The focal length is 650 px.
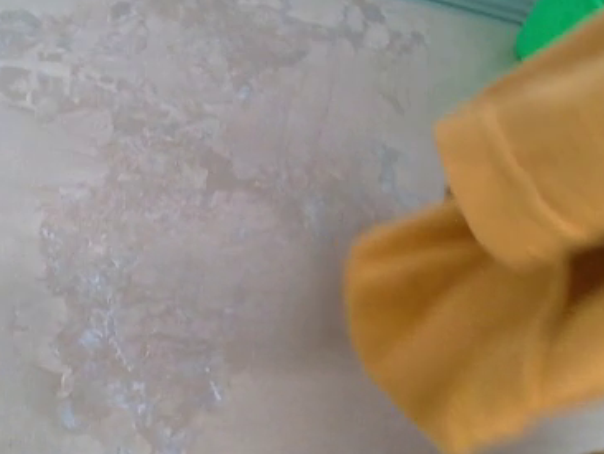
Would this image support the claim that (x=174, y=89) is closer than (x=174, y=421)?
No

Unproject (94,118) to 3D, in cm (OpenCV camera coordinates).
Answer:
(-11.9, -6.2, 36.5)

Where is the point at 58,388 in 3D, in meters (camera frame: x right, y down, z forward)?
(-0.105, 0.070, 0.268)

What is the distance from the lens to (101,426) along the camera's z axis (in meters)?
0.267

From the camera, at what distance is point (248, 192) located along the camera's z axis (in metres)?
0.387

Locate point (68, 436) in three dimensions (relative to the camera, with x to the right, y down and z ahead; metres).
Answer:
(-0.098, 0.088, 0.258)

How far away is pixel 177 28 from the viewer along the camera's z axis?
0.445 metres

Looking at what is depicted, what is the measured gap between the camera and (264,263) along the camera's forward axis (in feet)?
1.186

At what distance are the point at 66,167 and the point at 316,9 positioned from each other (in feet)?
0.935

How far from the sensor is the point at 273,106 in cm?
44.3

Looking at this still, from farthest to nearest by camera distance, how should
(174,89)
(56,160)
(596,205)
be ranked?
(174,89)
(56,160)
(596,205)

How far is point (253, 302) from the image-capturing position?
342 mm

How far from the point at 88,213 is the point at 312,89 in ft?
0.691

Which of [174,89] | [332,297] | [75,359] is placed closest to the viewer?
[75,359]

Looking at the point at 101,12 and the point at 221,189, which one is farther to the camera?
the point at 101,12

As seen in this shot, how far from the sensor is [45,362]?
10.69 inches

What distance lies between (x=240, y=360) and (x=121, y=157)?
133 millimetres

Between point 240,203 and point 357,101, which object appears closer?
point 240,203

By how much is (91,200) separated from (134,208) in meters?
0.023

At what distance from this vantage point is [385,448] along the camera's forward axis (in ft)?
1.076

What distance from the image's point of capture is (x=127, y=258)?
0.322m

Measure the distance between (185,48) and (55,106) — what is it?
0.113 m

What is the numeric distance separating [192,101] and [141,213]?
3.95 inches
